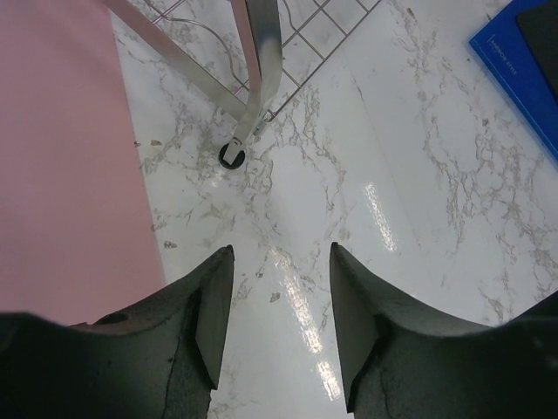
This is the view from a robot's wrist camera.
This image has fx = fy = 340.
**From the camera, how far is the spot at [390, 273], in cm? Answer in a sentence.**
The distance between the lens and the spot at [390, 273] is 35.2 centimeters.

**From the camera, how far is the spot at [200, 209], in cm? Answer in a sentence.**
The distance between the lens and the spot at [200, 209] is 30.3 centimeters.

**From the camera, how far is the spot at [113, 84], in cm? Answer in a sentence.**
The distance between the lens and the spot at [113, 84] is 29.3 centimeters.

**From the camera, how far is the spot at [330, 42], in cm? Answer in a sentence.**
The distance between the lens and the spot at [330, 42] is 36.8 centimeters.

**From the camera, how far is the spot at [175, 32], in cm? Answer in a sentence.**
The distance between the lens and the spot at [175, 32] is 31.8 centimeters.

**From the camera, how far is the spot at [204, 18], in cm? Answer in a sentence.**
The distance between the lens and the spot at [204, 18] is 32.8 centimeters.

